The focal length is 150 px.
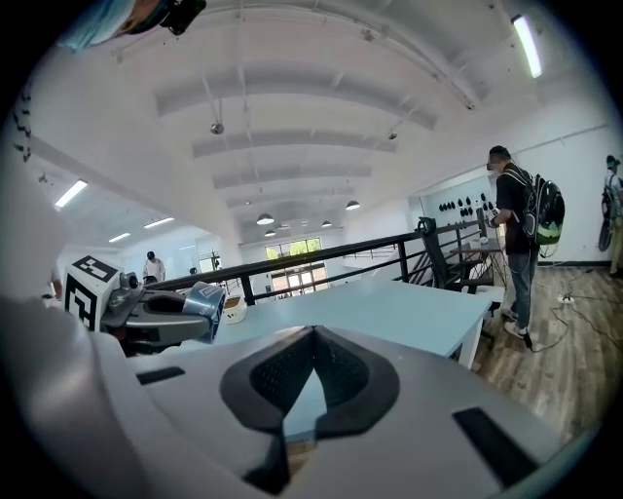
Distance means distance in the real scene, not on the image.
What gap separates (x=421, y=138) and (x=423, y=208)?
2.694 meters

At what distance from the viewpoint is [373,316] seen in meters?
0.508

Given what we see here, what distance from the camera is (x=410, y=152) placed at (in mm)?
3523

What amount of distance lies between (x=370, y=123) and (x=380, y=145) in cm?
107.7

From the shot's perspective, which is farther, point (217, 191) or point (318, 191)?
point (318, 191)

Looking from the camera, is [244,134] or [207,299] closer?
[207,299]

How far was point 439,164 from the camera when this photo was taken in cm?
284.1

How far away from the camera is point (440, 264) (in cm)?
98.7

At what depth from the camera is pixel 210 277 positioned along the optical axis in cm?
88.2

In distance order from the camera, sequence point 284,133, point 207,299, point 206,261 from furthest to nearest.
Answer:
point 206,261 > point 284,133 > point 207,299

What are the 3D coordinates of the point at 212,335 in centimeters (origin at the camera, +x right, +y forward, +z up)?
(-12.9, 15.3, -11.1)

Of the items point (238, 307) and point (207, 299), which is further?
point (238, 307)

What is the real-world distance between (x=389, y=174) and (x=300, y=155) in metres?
3.193

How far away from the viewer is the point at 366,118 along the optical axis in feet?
8.467

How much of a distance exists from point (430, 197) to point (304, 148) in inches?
200.34

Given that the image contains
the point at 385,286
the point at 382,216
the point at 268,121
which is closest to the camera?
the point at 385,286

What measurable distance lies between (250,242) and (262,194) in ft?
6.835

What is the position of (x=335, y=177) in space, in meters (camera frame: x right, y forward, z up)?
(0.770, 4.696, 2.468)

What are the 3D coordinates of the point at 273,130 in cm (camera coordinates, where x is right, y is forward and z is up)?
(-87.0, 264.6, 263.2)

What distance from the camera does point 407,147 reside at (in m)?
3.585

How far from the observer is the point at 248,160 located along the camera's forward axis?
3298 millimetres

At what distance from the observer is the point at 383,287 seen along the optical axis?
2.588 ft

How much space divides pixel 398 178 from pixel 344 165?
1895 millimetres
